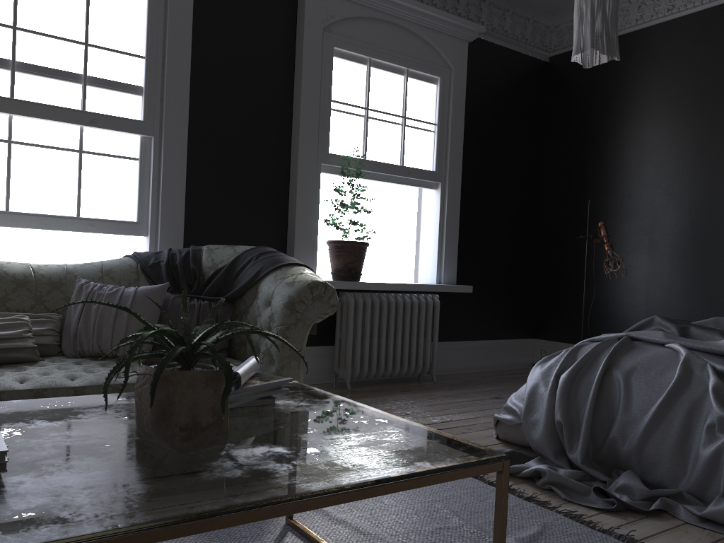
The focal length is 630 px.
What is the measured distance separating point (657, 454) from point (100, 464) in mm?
2564

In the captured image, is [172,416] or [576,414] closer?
[172,416]

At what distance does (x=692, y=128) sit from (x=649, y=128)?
425 millimetres

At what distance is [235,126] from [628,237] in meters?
3.95

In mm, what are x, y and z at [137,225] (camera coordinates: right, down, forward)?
(-1620, -425, 4524)

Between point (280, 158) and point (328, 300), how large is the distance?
207 centimetres

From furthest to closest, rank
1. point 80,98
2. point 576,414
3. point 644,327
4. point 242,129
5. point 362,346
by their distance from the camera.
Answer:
1. point 362,346
2. point 242,129
3. point 80,98
4. point 644,327
5. point 576,414

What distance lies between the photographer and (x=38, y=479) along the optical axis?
1.23 metres

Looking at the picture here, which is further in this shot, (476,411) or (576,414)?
(476,411)

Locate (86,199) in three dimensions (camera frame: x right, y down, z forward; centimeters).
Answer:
(-191, -58, 435)

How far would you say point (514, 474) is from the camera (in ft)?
10.4

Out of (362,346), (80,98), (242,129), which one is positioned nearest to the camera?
(80,98)

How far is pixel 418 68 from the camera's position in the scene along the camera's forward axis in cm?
588

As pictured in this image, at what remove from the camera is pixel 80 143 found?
430 centimetres

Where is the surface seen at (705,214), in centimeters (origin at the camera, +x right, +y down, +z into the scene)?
(308, -62, 563)

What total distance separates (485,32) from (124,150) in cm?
369

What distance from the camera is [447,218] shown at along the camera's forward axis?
20.1ft

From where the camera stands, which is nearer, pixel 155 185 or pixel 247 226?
pixel 155 185

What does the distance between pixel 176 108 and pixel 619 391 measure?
351 cm

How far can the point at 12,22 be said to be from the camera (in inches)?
158

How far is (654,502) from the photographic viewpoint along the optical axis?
9.29 feet

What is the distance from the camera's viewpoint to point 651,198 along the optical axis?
605cm

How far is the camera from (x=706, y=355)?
3.21m
